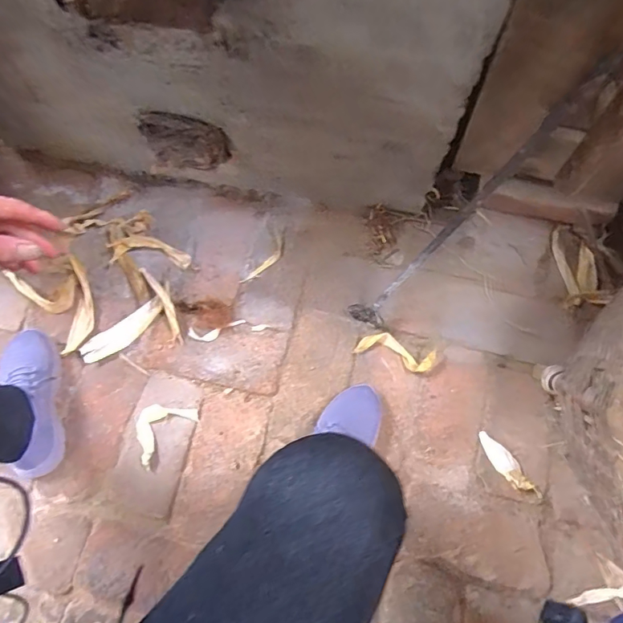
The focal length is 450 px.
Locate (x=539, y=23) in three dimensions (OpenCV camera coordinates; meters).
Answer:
(0.264, -0.332, 0.522)

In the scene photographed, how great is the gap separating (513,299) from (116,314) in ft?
2.336

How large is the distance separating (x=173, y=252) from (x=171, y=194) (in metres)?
0.129

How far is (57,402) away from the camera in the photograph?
771 mm

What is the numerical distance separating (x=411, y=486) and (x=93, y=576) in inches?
20.50

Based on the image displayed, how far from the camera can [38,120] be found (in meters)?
0.797

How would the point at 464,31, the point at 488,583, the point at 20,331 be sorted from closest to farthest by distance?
the point at 464,31 → the point at 488,583 → the point at 20,331

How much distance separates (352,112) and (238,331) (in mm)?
402

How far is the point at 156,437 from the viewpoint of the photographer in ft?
2.466

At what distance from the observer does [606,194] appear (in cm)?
75.6

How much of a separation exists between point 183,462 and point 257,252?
38.6 centimetres

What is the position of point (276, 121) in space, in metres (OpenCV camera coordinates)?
(-0.053, -0.286, 0.680)

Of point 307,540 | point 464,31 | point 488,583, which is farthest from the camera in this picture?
point 488,583

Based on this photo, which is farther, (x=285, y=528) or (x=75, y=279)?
(x=75, y=279)

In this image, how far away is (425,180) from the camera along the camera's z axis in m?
0.714

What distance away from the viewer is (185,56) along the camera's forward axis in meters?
0.595

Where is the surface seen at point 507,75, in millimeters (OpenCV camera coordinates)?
(254, -304, 584)

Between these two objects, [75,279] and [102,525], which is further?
[75,279]

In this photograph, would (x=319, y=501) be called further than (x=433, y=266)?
No

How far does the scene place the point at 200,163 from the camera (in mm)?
758

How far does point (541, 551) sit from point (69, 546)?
0.739 m

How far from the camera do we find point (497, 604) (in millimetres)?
680

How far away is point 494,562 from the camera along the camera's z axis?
69.7cm
